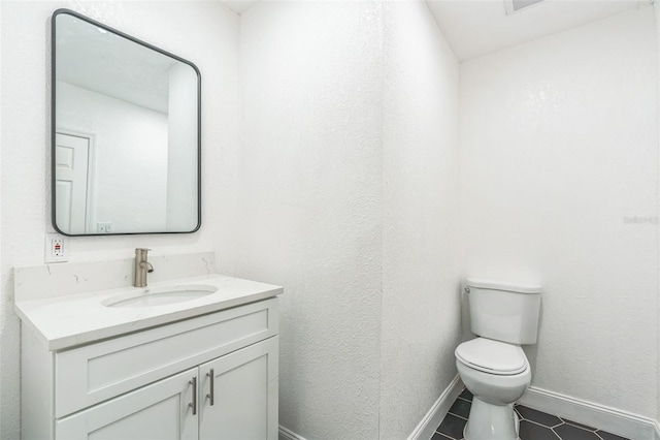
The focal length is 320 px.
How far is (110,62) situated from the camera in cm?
139

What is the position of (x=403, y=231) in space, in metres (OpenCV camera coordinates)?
(0.35, 0.06, 1.51)

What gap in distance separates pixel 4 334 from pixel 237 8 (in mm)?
1891

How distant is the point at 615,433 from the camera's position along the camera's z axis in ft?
5.92

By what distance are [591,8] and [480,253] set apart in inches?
61.3

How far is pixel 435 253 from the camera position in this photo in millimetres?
1908

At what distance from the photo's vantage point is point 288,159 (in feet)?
5.38

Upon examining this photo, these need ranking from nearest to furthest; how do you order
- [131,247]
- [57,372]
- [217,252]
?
[57,372]
[131,247]
[217,252]

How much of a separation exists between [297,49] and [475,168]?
4.88ft

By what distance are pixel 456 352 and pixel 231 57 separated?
2.16m

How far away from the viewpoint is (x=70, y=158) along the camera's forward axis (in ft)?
4.21

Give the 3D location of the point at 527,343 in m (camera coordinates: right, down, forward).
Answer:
(1.23, 0.77, 2.00)

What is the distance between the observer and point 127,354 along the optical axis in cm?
93

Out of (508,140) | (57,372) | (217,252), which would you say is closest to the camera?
(57,372)

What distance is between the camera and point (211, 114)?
1.78m

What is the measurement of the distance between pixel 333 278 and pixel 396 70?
3.21ft

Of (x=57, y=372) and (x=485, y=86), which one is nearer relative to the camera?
(x=57, y=372)

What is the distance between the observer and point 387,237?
1369 millimetres

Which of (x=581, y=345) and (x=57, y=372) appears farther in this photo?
(x=581, y=345)

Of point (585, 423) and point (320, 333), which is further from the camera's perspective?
point (585, 423)

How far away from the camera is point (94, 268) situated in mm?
1328

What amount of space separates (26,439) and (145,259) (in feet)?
2.29

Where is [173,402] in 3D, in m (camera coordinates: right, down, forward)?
(-0.50, 0.59, 1.04)
